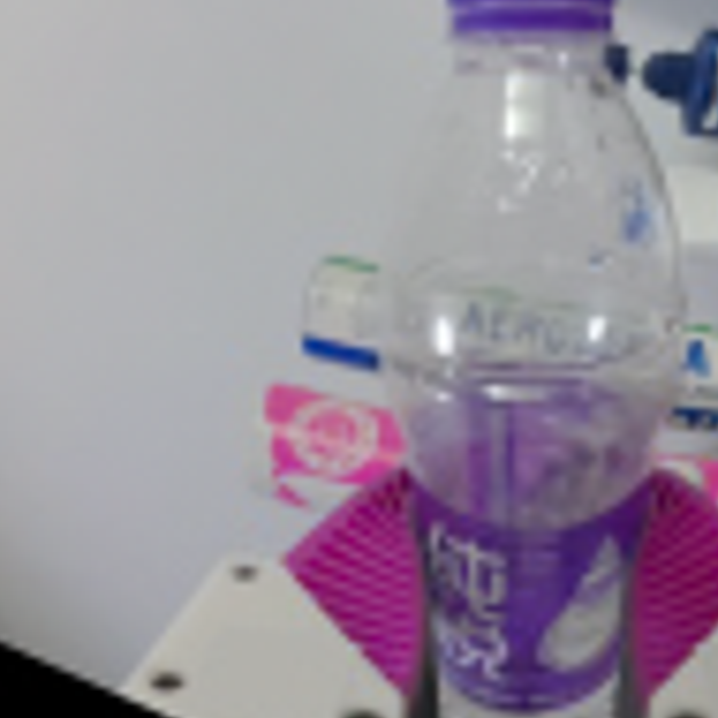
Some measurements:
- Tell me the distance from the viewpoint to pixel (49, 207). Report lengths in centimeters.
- Somewhere near 79.8 cm.
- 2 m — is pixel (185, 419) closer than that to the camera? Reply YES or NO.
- YES
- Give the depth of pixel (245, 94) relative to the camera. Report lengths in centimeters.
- Estimated at 64.8 cm.
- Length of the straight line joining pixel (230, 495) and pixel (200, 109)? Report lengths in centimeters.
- The distance is about 51.9 cm.
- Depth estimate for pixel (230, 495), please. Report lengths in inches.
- That's 36.3 in.
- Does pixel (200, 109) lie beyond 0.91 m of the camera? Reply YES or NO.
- NO
